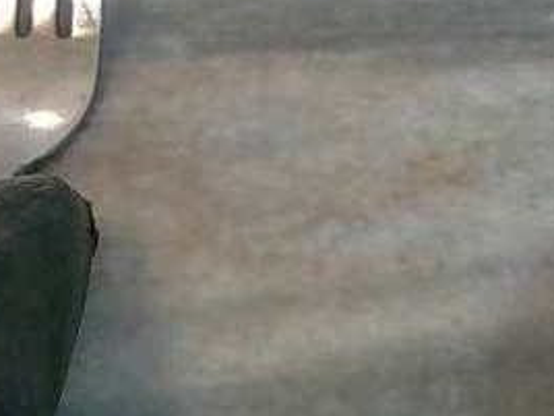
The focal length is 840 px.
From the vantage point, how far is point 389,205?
4.10 inches

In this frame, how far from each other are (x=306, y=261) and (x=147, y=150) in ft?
0.085

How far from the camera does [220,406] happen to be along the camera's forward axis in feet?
0.293

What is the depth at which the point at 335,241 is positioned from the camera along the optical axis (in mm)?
101

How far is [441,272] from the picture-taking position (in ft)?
0.324

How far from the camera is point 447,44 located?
0.397 ft

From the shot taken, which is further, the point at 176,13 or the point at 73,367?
the point at 176,13

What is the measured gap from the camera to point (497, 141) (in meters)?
0.111

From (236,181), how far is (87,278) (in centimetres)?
2.2

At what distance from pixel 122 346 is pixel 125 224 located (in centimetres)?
1.6

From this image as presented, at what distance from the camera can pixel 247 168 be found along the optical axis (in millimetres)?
107

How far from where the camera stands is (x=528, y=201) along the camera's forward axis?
0.105 metres

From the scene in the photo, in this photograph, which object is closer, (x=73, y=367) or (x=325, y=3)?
(x=73, y=367)

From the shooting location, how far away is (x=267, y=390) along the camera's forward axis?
0.296 ft

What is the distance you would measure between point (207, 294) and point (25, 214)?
0.022 metres

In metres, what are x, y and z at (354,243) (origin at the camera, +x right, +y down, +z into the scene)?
(0.009, 0.004, 0.101)

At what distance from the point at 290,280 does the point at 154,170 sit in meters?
0.023

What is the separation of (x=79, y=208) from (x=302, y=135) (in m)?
0.030

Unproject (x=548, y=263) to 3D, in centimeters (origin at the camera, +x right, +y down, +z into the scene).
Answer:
(3.3, 0.7, 10.0)

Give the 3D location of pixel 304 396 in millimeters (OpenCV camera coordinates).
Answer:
(3, 20, 90)
